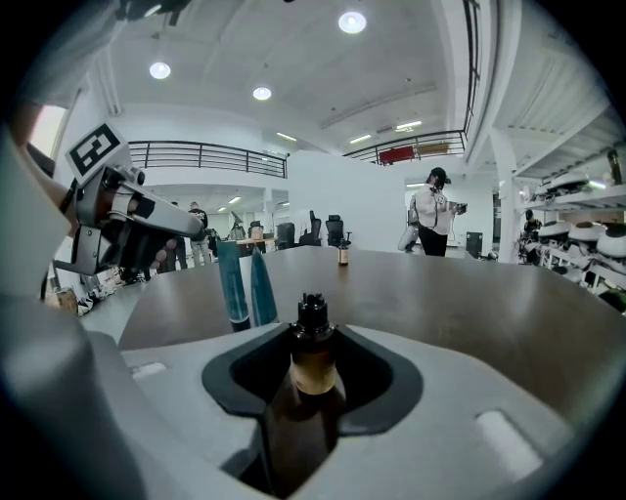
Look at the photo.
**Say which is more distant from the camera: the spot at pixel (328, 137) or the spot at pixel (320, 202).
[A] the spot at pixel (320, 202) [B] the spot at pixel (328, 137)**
[B] the spot at pixel (328, 137)

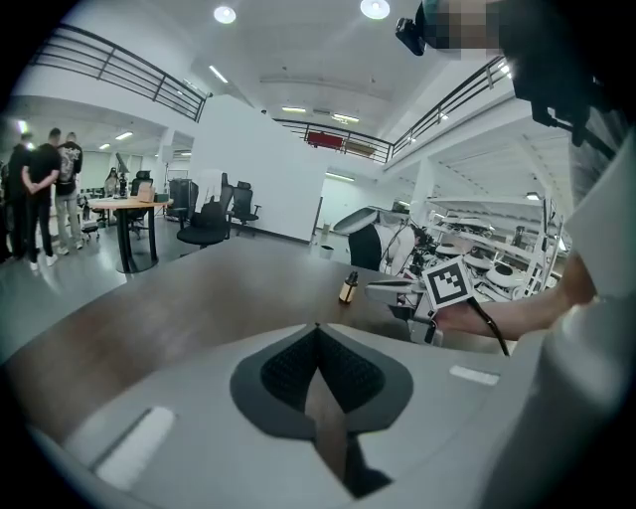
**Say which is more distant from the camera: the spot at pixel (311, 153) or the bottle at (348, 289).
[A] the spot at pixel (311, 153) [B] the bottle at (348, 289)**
[A] the spot at pixel (311, 153)

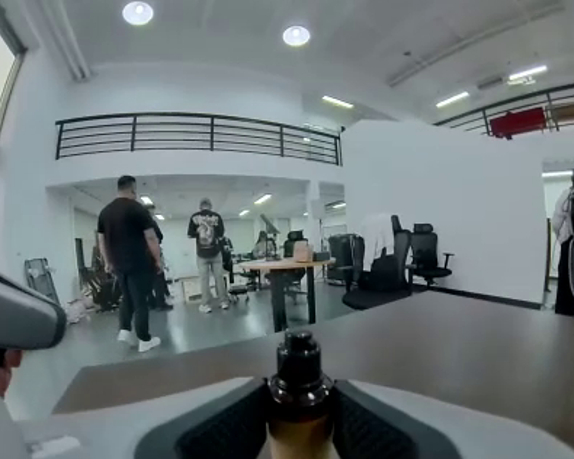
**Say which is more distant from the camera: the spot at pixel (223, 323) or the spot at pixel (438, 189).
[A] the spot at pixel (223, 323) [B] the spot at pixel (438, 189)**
[B] the spot at pixel (438, 189)

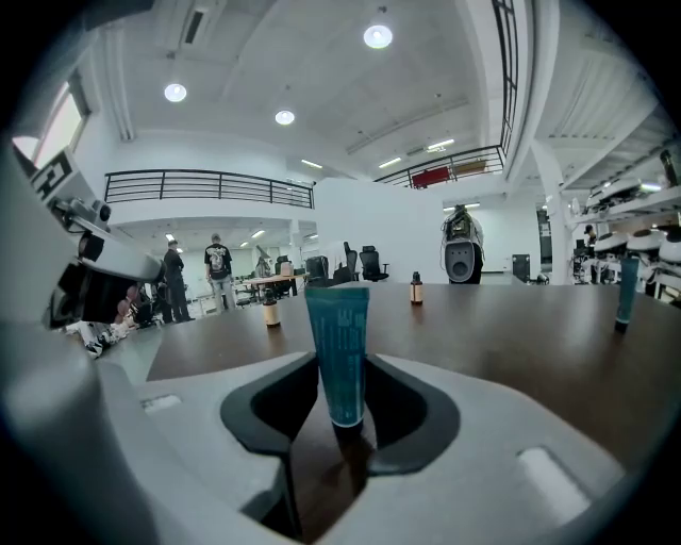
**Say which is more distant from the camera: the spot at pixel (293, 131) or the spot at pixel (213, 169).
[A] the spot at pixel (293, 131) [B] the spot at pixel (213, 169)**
[A] the spot at pixel (293, 131)

